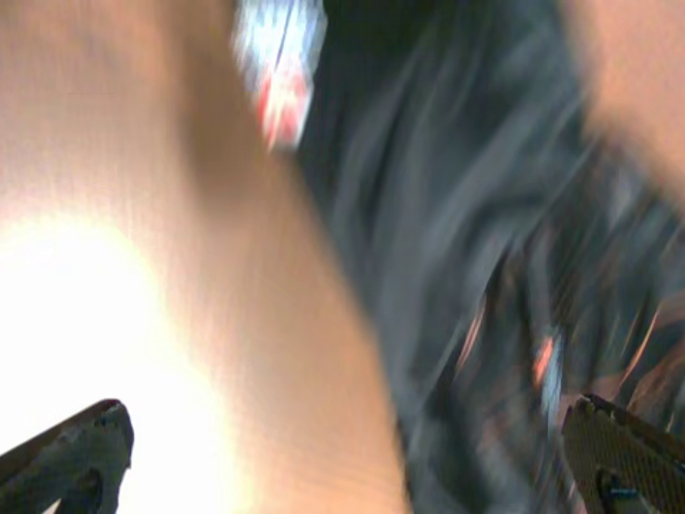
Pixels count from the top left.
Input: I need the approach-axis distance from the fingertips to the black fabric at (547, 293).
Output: About 7.1 in along the axis.
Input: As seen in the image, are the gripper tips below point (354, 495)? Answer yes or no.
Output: No.
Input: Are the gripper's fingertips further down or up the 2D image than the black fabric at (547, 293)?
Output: In the 2D image, the gripper's fingertips appear further down.
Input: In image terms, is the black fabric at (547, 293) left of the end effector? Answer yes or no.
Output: no
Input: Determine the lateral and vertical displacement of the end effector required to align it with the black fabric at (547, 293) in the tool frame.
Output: You'd move 4.9 in to the right and 2.9 in down.
